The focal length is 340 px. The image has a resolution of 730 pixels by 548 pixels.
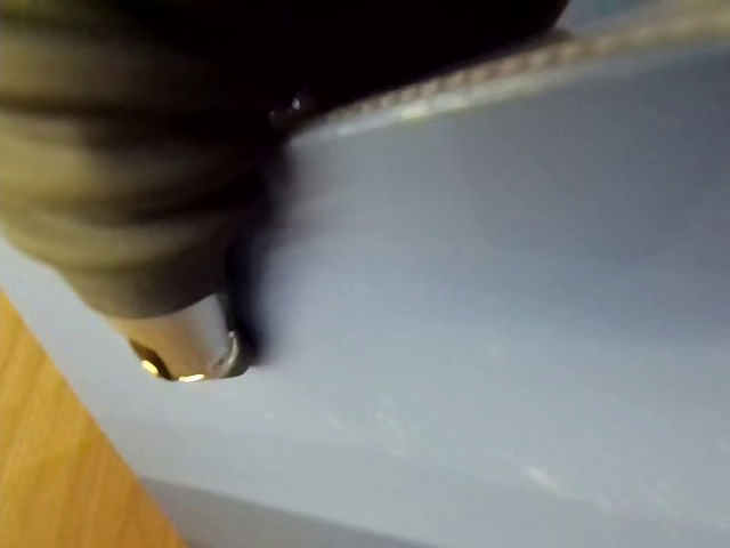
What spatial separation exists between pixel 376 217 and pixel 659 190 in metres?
0.04

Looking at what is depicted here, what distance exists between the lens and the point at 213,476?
5.93 inches

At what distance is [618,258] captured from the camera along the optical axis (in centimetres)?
5.3

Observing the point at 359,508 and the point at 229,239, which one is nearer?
the point at 229,239

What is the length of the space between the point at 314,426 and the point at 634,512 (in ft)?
0.27

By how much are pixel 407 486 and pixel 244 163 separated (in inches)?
4.08

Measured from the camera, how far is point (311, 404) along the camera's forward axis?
0.322 feet

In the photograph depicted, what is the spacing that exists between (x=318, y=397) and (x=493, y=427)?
0.04 meters

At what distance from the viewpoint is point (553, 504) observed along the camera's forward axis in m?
0.09

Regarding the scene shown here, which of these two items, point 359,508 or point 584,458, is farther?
point 359,508

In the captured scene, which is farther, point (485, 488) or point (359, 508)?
point (359, 508)

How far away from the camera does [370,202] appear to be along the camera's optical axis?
2.37 inches

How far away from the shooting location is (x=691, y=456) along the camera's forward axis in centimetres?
6.5

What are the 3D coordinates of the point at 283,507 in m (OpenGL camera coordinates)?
(-0.032, -0.096, -0.147)

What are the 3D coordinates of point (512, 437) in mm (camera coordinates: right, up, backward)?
(36, -35, -79)

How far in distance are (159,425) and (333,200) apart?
128mm

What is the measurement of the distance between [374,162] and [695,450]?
0.08 metres

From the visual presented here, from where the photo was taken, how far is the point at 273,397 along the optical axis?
0.10m

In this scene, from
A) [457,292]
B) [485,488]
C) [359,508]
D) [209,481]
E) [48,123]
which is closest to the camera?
[48,123]

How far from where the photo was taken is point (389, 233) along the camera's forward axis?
62 millimetres

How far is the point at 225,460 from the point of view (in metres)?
0.14

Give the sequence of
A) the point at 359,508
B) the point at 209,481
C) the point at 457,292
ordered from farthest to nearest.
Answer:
the point at 209,481, the point at 359,508, the point at 457,292

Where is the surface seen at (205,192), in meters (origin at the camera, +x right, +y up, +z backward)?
(-0.023, 0.014, -0.053)
